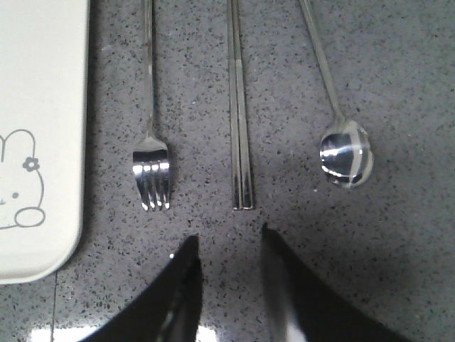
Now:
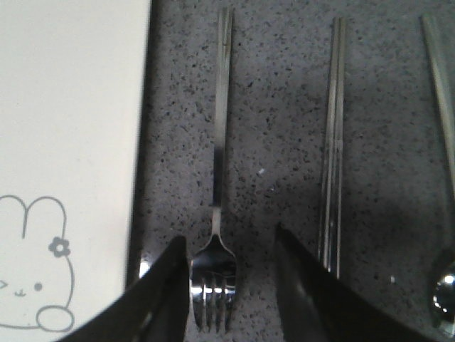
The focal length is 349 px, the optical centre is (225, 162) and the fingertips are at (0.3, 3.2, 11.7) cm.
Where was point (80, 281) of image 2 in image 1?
[48, 186]
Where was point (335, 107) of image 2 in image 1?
[233, 39]
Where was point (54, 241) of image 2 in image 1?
[26, 160]
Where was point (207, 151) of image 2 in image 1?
[141, 83]
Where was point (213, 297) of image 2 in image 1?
[152, 176]
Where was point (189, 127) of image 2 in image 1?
[126, 68]
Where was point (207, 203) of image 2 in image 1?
[144, 119]
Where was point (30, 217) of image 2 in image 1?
[7, 146]
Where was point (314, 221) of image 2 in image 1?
[228, 120]
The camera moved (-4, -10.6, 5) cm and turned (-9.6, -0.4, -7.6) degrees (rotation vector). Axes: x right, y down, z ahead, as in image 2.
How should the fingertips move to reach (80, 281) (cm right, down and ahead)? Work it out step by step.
In image 1: (48, 186)
Lens distortion: small
Corrected for the turn = (48, 186) rotated by (9.6, 0.4, 7.6) degrees = (52, 104)
Disparity in y = 104 - 281 = -177 px
Pixels from centre = 104 - 162 = -58 px
Depth = (focal length × move down - pixels from centre × move ahead) / disparity = (349 × (-10.6) - (-58) × 5) / (-177) = (-3699.4 - (-290)) / (-177) = -3409.4 / (-177) = 19.3 cm
Right of the camera = (x - centre x) × depth / focal length = (80 - 225) × 19.3 / 349 = -8.0 cm
Down from the camera = (y - centre y) × depth / focal length = (281 - 162) × 19.3 / 349 = 6.6 cm
Offset = (right, down, depth) - fingertips = (-8.0, 6.6, 19.3) - (0.3, 3.2, 11.7) = (-8.3, 3.4, 7.6) cm
Is that point where the fingertips would close? no
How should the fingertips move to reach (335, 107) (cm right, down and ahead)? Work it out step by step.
In image 1: (233, 39)
Lens distortion: small
Corrected for the turn = (233, 39) rotated by (9.6, 0.4, 7.6) degrees = (258, -29)
Disparity in y = -29 - 107 = -136 px
Pixels from centre = -29 - 162 = -191 px
Depth = (focal length × move down - pixels from centre × move ahead) / disparity = (349 × (-10.6) - (-191) × 5) / (-136) = (-3699.4 - (-955)) / (-136) = -2744.4 / (-136) = 20.2 cm
Right of the camera = (x - centre x) × depth / focal length = (335 - 225) × 20.2 / 349 = 6.4 cm
Down from the camera = (y - centre y) × depth / focal length = (107 - 162) × 20.2 / 349 = -3.2 cm
Offset = (right, down, depth) - fingertips = (6.4, -3.2, 20.2) - (0.3, 3.2, 11.7) = (6.1, -6.4, 8.5) cm
Is that point where the fingertips would close? no
